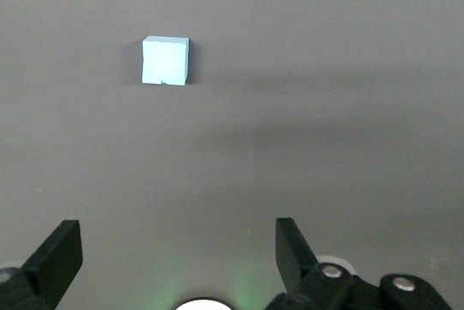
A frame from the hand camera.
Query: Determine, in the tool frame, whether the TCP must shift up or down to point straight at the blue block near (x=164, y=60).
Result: up
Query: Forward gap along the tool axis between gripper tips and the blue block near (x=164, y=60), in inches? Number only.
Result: 12.4
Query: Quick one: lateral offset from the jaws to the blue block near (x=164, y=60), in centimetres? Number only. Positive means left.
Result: 4.2
